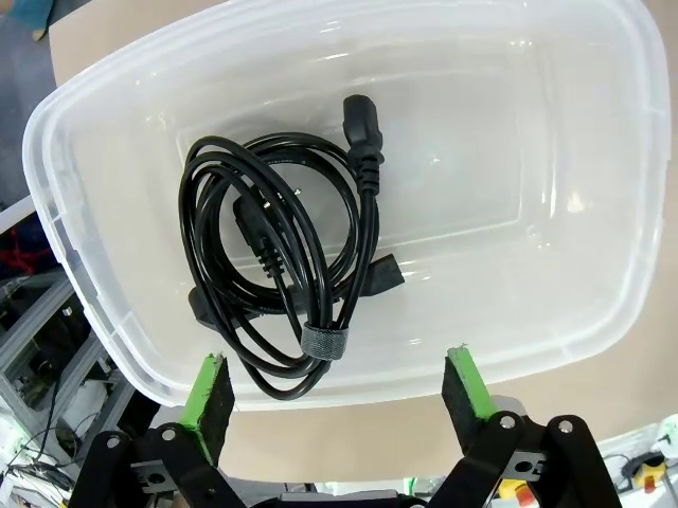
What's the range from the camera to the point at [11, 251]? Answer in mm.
The point at [11, 251] sits 1178 mm from the camera.

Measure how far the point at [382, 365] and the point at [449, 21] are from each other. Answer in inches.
As the crow flies, the point at [382, 365] to the point at [449, 21] is 8.4 in.

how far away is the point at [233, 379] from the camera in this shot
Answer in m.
The camera is separated from the point at [233, 379] by 0.242 m.

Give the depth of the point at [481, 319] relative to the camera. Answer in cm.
The point at [481, 319] has a depth from the camera of 23.9 cm.

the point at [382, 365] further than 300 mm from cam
No.

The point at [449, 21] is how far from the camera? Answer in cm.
The distance between the lens and the point at [449, 21] is 19.1 cm.

